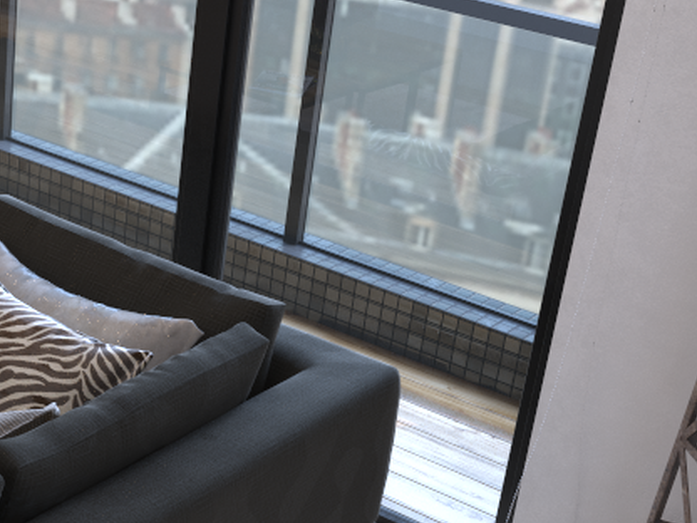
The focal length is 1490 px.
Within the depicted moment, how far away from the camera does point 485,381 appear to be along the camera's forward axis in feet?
10.8

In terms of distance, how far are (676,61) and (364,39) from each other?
711mm

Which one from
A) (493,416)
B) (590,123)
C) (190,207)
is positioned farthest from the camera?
(190,207)

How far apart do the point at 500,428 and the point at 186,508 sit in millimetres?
1062

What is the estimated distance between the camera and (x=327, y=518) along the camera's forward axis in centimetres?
289

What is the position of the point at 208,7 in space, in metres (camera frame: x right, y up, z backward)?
(-0.32, 0.58, -3.39)

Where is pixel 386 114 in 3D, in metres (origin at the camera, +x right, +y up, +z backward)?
(0.08, 0.32, -3.25)

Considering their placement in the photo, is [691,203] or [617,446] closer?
[691,203]

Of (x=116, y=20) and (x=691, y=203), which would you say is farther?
(x=116, y=20)

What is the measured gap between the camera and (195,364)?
261 centimetres

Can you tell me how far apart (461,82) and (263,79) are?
499 mm

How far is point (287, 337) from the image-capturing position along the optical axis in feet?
9.96

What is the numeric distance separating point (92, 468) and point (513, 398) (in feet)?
3.83

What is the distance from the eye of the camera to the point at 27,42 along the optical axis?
3.76 metres

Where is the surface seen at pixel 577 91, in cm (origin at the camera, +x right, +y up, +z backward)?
(44, 33, -301)

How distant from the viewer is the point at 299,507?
277 centimetres

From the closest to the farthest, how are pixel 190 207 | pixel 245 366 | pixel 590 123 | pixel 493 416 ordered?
pixel 245 366
pixel 590 123
pixel 493 416
pixel 190 207

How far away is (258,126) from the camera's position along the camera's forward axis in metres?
3.44

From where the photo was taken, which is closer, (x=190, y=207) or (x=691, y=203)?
(x=691, y=203)

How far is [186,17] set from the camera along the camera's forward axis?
3.47 meters

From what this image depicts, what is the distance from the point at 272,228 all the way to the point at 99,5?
2.30ft

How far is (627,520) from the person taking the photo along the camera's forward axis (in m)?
3.10

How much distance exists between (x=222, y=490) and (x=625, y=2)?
46.0 inches
